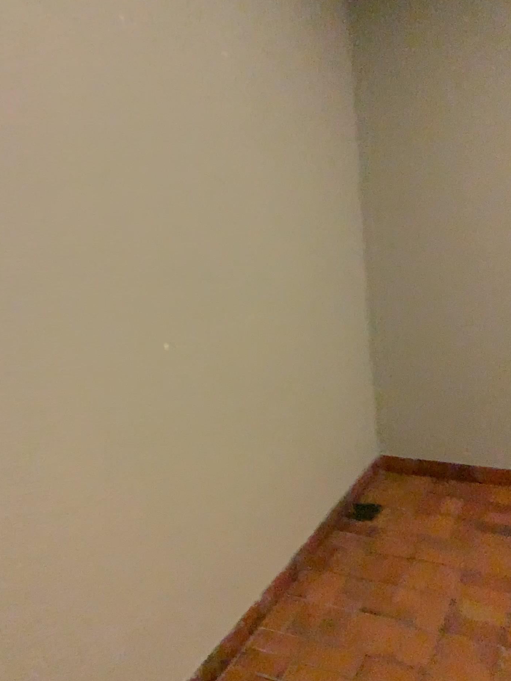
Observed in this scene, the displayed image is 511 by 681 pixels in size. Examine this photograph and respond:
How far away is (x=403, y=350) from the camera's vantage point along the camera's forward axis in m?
3.13

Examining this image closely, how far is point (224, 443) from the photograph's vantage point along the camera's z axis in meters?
2.03

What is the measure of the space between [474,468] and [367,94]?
2.01 m

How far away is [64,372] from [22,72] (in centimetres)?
68

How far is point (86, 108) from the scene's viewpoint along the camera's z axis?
4.74ft

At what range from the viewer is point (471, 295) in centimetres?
289

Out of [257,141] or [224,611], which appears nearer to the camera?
[224,611]

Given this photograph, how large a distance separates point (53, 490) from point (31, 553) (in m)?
0.14

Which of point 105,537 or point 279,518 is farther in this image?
point 279,518

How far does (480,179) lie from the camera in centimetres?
275

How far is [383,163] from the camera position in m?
2.96

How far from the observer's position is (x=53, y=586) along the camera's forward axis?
1.37 metres

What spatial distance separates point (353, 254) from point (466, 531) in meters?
1.46

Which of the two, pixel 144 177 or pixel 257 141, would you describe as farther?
pixel 257 141

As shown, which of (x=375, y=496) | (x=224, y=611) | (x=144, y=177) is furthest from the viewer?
(x=375, y=496)

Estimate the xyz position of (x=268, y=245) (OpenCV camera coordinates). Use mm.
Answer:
(50, -375, 2321)

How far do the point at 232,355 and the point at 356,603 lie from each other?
1.03 metres

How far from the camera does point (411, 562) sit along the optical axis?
240 cm

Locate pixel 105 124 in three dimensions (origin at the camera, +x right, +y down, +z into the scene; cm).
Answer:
(-39, -56, 150)

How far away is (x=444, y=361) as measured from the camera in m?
3.03

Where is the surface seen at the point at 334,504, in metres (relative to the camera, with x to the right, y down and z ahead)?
(0.39, 0.80, 2.90)

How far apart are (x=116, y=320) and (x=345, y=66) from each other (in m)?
2.14

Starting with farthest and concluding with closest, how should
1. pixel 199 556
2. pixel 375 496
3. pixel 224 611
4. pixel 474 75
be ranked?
pixel 375 496, pixel 474 75, pixel 224 611, pixel 199 556
